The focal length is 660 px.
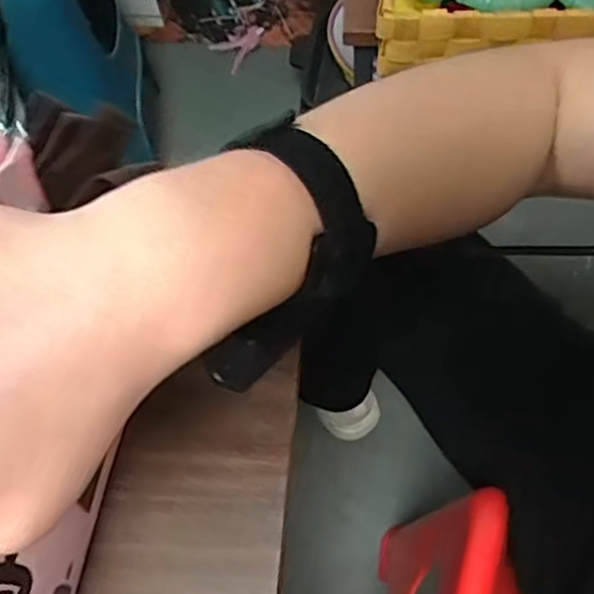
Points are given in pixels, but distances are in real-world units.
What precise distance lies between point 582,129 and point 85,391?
0.801 ft

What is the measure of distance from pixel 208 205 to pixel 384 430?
2.786ft

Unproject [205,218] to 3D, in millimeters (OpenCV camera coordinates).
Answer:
(-29, -25, 208)

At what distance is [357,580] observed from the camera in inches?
36.65

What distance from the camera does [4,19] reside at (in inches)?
32.94

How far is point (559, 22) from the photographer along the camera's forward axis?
0.631 meters

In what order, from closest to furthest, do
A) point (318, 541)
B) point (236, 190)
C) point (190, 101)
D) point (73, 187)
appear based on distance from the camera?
point (236, 190), point (73, 187), point (318, 541), point (190, 101)

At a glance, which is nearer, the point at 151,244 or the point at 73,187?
the point at 151,244

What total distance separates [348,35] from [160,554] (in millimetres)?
631

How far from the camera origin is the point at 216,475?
386 millimetres

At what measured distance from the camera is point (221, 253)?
207 millimetres

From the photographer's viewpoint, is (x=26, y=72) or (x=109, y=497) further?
(x=26, y=72)

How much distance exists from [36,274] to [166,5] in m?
1.330

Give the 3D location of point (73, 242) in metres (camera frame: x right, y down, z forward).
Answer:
(-0.066, -0.017, 0.197)

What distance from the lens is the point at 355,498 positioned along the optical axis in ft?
3.225

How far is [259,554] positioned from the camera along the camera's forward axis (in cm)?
36.0

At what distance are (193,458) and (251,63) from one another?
1.120 meters

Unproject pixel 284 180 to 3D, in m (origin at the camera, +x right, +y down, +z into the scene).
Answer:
(-0.004, -0.041, 0.230)

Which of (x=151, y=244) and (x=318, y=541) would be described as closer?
(x=151, y=244)

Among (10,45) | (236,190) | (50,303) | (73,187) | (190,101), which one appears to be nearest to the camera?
(50,303)

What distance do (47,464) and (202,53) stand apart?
1325 mm

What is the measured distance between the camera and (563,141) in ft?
1.001

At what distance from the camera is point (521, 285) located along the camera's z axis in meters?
0.573
